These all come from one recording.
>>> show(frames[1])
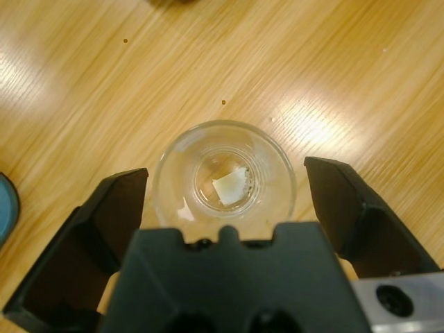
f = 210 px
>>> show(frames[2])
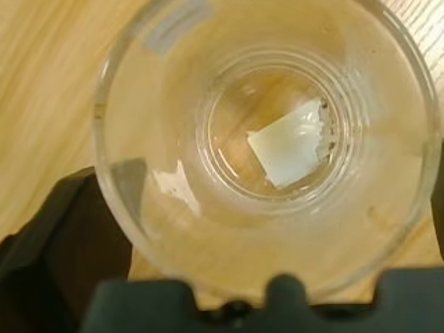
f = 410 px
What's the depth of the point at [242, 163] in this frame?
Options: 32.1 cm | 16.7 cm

16.7 cm

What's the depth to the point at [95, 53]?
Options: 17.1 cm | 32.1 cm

17.1 cm

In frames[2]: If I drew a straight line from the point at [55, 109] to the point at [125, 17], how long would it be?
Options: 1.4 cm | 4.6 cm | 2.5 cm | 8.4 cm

4.6 cm

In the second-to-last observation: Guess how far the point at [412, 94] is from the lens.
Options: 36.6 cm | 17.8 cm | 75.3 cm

17.8 cm

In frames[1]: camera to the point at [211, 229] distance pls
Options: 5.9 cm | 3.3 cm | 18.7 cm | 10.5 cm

18.7 cm

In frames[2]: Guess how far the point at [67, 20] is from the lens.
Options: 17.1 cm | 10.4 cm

17.1 cm

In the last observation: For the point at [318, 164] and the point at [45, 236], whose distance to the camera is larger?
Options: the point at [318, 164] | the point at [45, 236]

the point at [318, 164]

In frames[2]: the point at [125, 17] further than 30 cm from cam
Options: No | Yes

No

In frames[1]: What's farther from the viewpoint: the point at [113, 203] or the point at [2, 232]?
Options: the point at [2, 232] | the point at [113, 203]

the point at [2, 232]

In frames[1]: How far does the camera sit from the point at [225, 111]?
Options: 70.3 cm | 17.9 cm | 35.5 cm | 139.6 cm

17.9 cm

